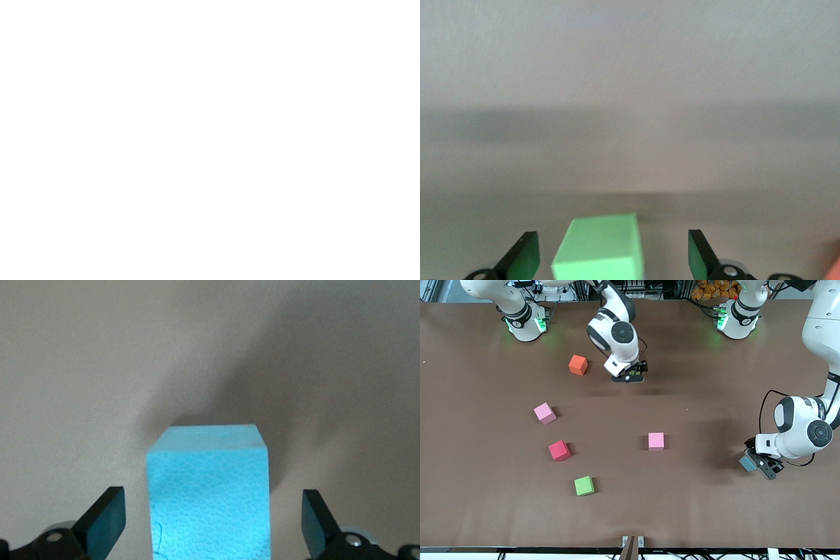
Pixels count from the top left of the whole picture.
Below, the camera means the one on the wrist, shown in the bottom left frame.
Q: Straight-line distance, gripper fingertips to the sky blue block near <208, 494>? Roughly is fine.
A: Approximately 4 centimetres
